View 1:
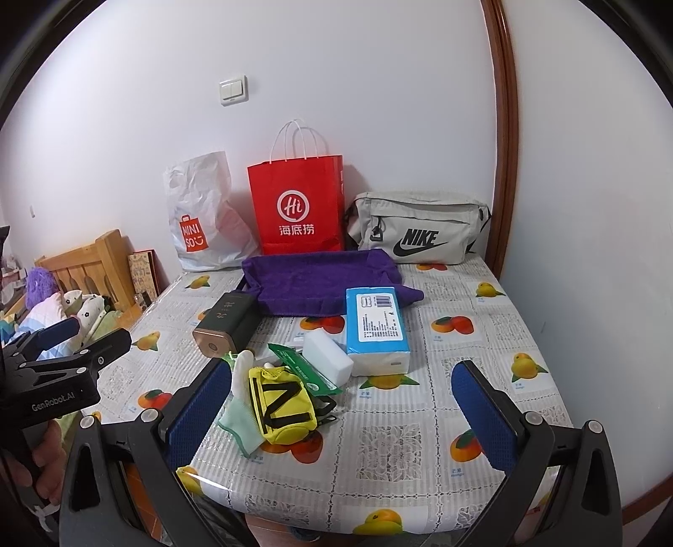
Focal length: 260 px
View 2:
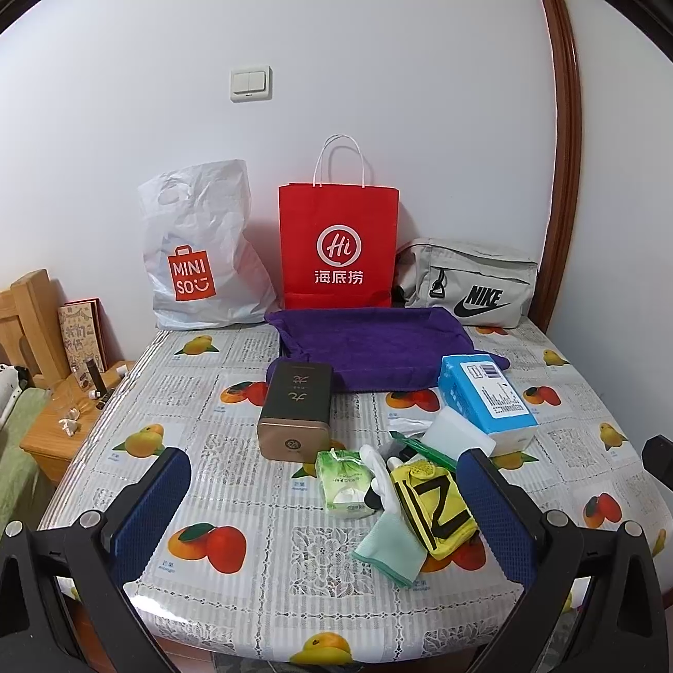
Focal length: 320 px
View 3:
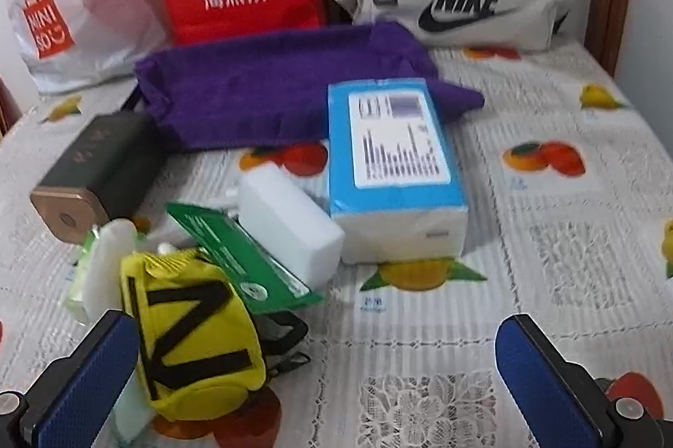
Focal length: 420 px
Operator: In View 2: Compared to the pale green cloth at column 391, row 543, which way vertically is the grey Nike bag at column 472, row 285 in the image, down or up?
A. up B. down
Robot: A
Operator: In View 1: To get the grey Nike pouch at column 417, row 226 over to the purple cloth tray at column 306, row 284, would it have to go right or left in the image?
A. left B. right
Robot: A
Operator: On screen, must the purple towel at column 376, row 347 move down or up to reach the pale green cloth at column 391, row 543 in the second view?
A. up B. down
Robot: B
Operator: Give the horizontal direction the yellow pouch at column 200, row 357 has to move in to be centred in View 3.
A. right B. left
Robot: A
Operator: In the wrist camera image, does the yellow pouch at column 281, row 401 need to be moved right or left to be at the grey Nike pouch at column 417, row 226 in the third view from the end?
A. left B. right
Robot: B
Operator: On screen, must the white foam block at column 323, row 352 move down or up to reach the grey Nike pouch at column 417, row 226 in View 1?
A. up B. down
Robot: A
